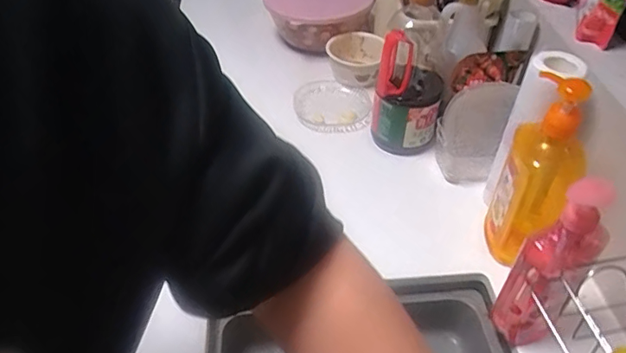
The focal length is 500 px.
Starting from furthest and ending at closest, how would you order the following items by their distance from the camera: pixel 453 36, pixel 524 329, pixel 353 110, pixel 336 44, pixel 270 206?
pixel 336 44 > pixel 353 110 > pixel 453 36 > pixel 524 329 > pixel 270 206

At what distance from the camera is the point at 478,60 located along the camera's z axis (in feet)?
2.38

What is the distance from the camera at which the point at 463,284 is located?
65.3 centimetres

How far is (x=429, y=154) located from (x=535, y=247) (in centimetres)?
30.8

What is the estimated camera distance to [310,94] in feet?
3.10

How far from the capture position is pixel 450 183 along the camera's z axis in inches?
29.95

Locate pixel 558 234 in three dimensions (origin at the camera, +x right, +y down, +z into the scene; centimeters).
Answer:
(23.1, 5.5, 47.2)

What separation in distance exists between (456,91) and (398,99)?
0.291ft

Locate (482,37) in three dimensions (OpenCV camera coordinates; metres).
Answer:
(0.261, -0.215, 0.776)

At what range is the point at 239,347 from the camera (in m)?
0.68

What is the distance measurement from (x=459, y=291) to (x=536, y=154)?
8.25 inches

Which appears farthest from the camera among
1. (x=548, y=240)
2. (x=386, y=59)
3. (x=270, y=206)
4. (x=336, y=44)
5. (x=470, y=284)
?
(x=336, y=44)

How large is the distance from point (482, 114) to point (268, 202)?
21.90 inches

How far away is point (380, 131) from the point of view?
80.4 cm

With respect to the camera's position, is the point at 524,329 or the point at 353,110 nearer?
the point at 524,329

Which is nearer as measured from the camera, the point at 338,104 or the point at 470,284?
the point at 470,284

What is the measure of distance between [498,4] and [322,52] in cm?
33.6

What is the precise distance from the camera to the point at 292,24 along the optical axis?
1.00 m

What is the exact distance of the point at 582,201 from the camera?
42.8cm

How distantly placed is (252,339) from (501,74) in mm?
516

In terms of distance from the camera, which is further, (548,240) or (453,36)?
(453,36)

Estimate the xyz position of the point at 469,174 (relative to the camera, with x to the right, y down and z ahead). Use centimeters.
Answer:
(23.0, -0.3, 73.8)

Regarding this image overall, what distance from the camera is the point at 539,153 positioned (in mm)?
539
